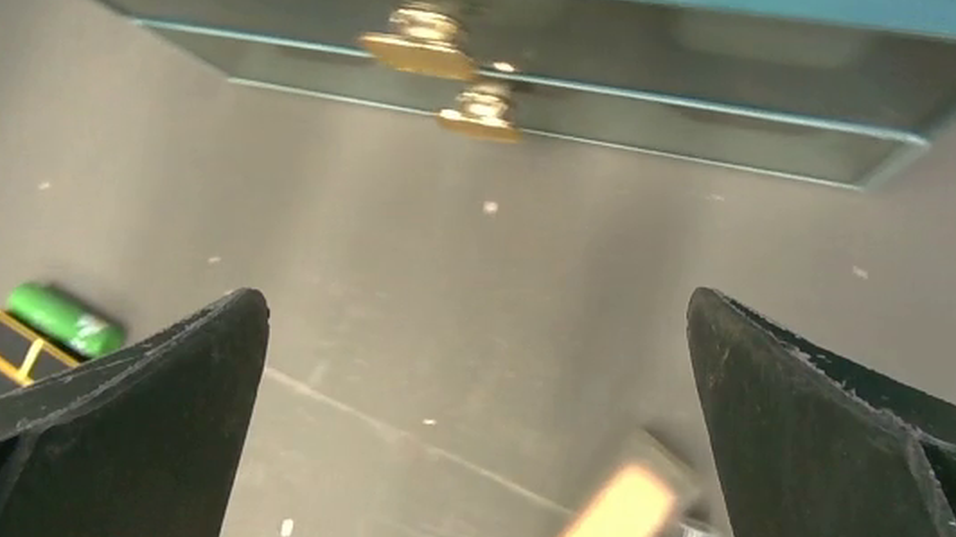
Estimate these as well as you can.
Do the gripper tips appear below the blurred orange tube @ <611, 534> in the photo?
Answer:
no
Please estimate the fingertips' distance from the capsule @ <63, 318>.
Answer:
326 mm
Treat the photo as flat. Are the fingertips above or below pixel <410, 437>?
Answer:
above
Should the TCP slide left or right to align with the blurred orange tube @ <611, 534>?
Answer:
right
